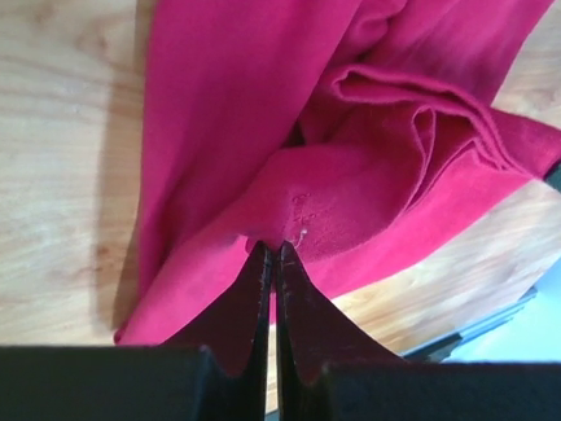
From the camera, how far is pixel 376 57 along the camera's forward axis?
0.197 m

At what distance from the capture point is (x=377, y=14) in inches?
7.07

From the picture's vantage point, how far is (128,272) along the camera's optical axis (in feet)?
0.737

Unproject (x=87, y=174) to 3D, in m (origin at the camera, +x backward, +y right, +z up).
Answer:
(-0.172, -0.066, 0.013)

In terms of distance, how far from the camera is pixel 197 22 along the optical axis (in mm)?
147

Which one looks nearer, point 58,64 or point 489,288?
point 58,64

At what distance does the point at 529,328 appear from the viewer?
0.859m

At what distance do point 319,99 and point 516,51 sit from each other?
12.0cm

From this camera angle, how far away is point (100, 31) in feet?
0.452

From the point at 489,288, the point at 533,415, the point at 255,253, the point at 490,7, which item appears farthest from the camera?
the point at 489,288

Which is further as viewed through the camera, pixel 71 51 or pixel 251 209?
pixel 251 209

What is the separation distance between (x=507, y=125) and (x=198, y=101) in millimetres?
134

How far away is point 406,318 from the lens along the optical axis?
51.7 centimetres

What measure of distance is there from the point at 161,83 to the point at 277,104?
4.5 cm

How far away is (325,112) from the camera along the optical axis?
19.6cm

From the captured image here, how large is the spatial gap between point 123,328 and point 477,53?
0.213 metres

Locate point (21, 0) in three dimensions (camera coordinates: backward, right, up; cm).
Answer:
(-12.2, -6.5, 5.2)

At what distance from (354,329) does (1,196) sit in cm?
13.0

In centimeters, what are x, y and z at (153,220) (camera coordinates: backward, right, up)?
(-19.5, -4.9, -0.4)

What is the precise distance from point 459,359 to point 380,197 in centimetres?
15.3

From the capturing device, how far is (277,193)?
0.553ft

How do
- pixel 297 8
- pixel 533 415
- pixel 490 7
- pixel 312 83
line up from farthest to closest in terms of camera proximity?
pixel 490 7
pixel 312 83
pixel 297 8
pixel 533 415

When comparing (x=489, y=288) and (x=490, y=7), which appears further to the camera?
(x=489, y=288)
